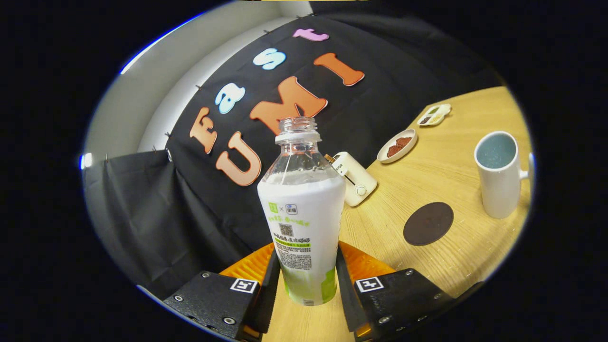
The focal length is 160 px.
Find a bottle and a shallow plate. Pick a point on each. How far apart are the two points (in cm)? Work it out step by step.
Bottle: pixel (304, 223), depth ~ 8.7 cm
Shallow plate: pixel (397, 146), depth ~ 50.8 cm
Gap in the image plane ~ 37.5 cm
Depth gap = 50.8 - 8.7 = 42.1 cm
Straight-line distance = sqrt(gap in the image plane**2 + depth gap**2) = sqrt(37.5**2 + 42.1**2) = 56.4 cm
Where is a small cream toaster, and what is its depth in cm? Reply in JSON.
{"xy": [354, 178], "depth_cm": 39.9}
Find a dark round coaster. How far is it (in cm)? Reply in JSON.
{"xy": [428, 223], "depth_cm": 16.9}
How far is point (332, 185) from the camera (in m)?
0.088
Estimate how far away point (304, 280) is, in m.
0.101
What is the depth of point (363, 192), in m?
0.395
